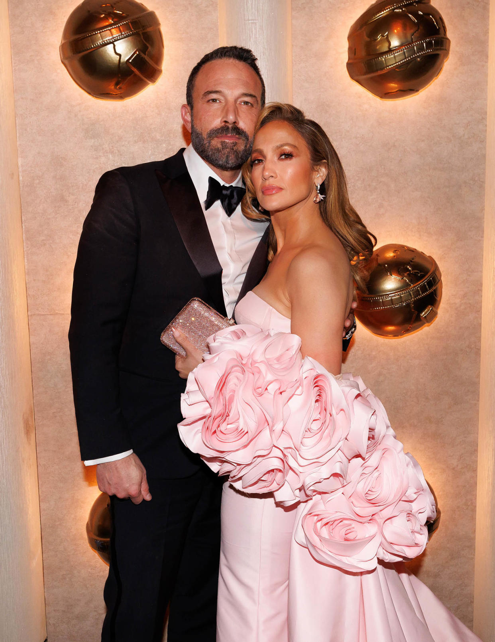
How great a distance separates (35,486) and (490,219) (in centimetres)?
253

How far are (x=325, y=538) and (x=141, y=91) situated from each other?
196 cm

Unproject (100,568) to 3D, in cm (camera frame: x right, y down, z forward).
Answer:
(-73, 124, 283)

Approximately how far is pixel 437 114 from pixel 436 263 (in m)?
0.74

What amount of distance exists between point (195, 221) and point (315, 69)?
1151mm

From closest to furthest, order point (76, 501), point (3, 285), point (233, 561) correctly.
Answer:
point (233, 561), point (3, 285), point (76, 501)

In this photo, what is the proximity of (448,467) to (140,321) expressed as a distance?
1.84 m

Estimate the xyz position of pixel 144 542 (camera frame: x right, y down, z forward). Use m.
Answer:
(-0.37, 0.79, 2.03)

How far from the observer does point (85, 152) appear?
259 centimetres

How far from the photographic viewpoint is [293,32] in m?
2.65

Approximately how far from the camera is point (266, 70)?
2490 mm

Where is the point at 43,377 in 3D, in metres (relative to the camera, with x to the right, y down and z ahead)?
(-0.97, 0.27, 2.69)

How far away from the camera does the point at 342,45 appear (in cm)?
266

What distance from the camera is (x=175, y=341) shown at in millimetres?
1993

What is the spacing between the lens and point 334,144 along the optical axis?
8.89 ft

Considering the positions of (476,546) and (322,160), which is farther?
(476,546)

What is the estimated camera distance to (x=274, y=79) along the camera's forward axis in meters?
2.50

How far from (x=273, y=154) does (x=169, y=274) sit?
569 millimetres

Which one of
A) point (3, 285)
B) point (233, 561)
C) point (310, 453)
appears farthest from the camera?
point (3, 285)

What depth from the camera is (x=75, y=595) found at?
9.23 ft

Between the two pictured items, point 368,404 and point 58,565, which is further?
point 58,565

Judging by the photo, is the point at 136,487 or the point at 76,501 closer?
the point at 136,487

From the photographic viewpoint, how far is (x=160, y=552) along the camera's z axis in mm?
2043
